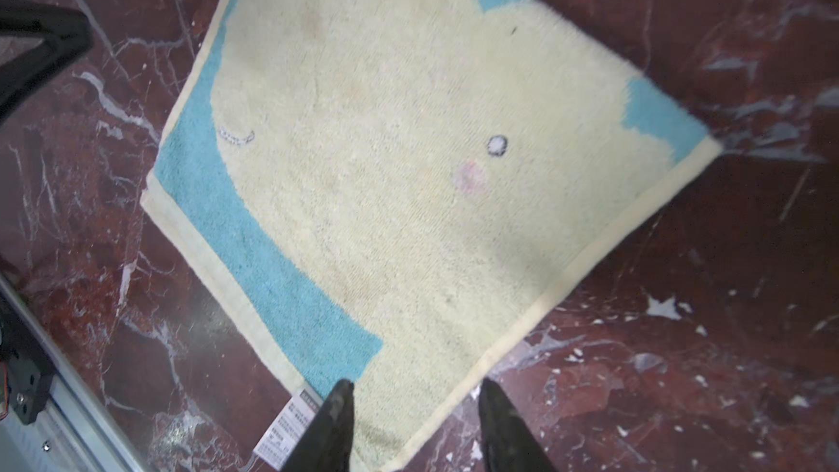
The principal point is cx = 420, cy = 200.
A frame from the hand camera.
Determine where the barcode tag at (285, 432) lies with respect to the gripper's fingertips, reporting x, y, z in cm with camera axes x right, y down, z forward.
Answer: -8.2, 8.6, 11.9
